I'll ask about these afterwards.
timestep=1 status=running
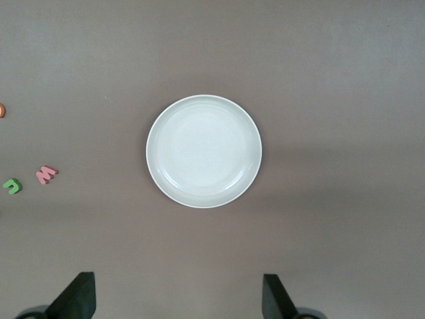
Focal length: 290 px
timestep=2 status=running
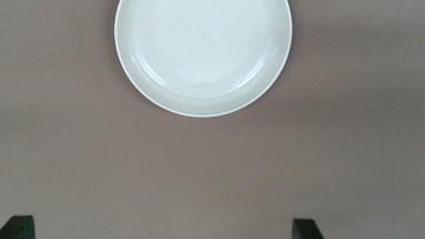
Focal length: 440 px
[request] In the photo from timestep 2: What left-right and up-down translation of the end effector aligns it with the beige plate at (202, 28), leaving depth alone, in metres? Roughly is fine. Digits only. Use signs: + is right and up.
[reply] +0.02, +0.07
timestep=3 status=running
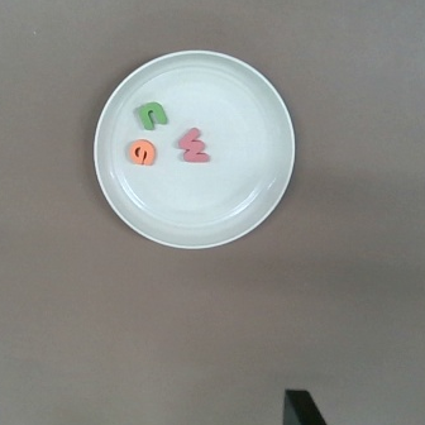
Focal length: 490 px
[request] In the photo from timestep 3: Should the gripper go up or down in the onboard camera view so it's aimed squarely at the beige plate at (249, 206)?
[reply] up
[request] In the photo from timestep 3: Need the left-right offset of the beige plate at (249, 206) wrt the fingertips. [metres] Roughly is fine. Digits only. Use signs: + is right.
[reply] +0.09
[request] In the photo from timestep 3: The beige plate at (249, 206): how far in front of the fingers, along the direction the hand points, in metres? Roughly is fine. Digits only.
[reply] 0.35
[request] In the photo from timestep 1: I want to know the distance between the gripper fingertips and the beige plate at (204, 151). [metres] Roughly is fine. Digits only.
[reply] 0.36
